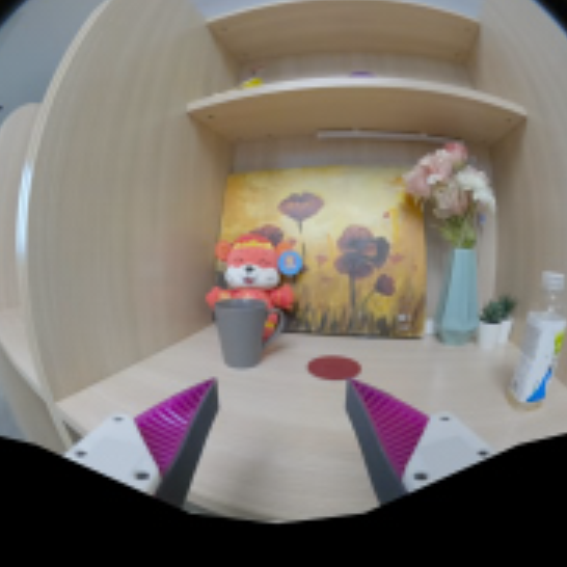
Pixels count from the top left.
how far the teal vase @ (459, 297) from the orange-and-white toy @ (250, 266)
Measure in cm. Roughly is fine. Answer in JSON. -> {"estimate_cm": 43}
Find the distance between the orange-and-white toy @ (250, 266) and the camera. Measure in cm. Roughly is fine. Answer in JSON. -> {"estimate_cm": 53}
Estimate how far from the lens the teal vase @ (459, 297) is. Measure in cm. Roughly is fine. Answer in JSON. -> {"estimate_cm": 47}
what's the real distance pixel (387, 375) to the grey cup @ (241, 331)
Measure in cm. Roughly is fine. Answer in JSON. -> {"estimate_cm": 24}
